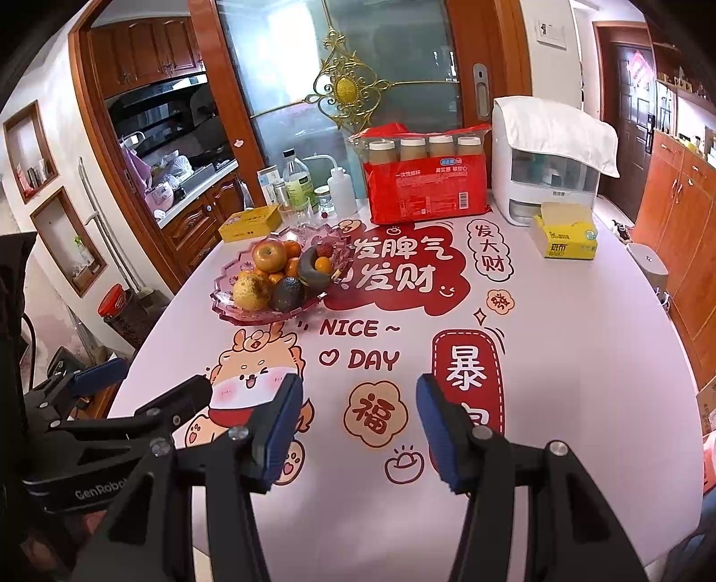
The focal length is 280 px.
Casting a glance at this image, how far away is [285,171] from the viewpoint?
0.66 m

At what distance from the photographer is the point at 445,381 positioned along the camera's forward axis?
0.34 meters

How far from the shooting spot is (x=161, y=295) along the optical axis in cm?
134.9

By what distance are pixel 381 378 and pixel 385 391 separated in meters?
0.02

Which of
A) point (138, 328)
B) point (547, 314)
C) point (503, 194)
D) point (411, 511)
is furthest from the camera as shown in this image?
point (138, 328)

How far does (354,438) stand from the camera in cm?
31.0

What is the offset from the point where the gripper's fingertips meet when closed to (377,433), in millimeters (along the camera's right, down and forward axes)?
(21, 116, 180)

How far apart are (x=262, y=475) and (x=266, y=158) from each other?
896 mm

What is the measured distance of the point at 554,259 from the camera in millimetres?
452

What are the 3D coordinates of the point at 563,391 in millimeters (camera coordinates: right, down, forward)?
(278, 113, 283)

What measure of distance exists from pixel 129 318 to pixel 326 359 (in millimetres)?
1383

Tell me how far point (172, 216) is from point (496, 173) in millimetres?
1563

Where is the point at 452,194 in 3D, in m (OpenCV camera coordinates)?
(0.213, -0.260, 0.562)

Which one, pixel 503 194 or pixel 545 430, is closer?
pixel 545 430

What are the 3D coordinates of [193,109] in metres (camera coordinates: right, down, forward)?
(-1.438, -1.722, 1.574)

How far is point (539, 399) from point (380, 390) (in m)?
0.22

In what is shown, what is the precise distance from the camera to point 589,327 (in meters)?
0.33

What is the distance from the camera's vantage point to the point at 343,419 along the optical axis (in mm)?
330

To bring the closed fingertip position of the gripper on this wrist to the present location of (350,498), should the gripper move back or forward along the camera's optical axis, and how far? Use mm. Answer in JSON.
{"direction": "forward", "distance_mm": 128}

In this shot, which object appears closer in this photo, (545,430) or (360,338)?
(545,430)

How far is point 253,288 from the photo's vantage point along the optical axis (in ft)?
1.45

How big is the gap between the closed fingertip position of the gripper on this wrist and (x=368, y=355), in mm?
264

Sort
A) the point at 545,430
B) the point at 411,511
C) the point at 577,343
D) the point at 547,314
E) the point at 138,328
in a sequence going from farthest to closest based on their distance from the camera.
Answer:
the point at 138,328
the point at 547,314
the point at 577,343
the point at 545,430
the point at 411,511

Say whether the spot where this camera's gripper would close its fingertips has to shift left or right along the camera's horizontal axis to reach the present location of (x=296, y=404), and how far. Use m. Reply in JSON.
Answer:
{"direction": "left", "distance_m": 0.027}

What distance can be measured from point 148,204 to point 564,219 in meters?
1.76

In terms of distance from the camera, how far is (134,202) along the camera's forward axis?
91.2 cm
